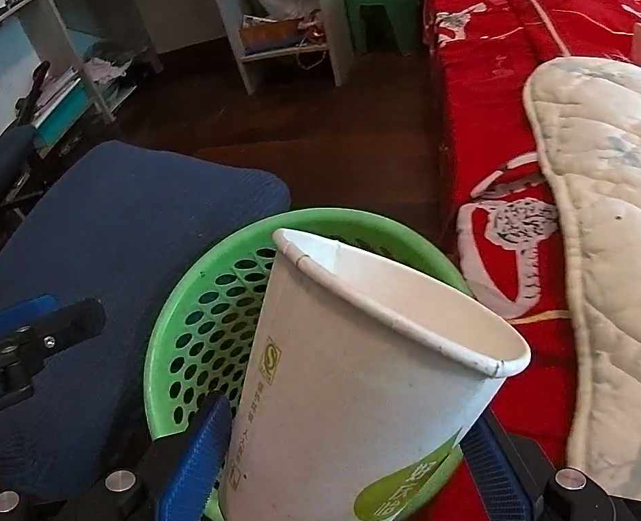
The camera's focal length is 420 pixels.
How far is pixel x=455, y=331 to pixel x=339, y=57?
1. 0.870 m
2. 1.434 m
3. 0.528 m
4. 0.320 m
2. 1.434 m
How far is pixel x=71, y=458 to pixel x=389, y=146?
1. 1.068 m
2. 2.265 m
1. 1.068 m
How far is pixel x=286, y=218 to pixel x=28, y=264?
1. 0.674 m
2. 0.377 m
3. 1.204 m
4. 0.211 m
2. 0.377 m
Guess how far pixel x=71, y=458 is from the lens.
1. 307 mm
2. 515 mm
1. 307 mm
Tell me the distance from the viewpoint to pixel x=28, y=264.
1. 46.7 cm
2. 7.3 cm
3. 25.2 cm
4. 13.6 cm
1. 46.7 cm
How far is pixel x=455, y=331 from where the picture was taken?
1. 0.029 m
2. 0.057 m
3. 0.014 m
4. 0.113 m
4. 0.113 m
